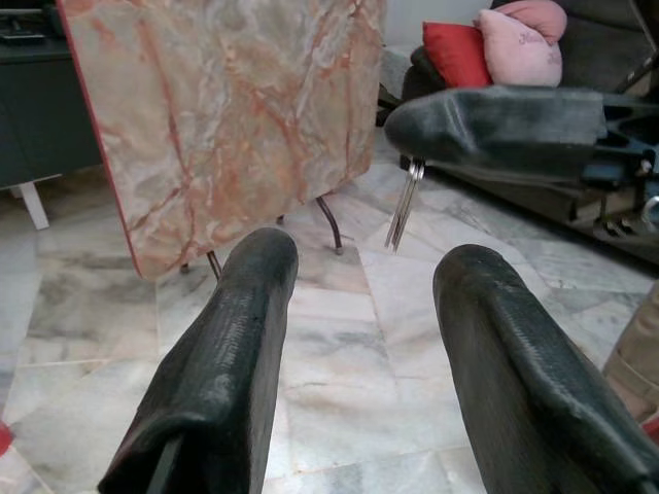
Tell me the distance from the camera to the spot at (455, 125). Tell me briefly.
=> The spot at (455, 125) sits about 13.2 cm away.
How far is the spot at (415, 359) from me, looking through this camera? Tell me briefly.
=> 109.4 cm from the camera.
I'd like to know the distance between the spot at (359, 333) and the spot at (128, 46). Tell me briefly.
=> 83.8 cm or so.
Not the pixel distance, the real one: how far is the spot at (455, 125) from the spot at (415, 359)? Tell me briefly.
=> Roughly 103.4 cm in a straight line.
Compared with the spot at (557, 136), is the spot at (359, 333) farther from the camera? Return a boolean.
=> True
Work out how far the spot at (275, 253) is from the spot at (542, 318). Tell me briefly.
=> My estimate is 5.7 cm.
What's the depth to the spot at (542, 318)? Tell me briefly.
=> Somewhere near 6.9 cm.
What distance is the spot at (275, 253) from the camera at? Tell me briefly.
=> 9.7 cm from the camera.
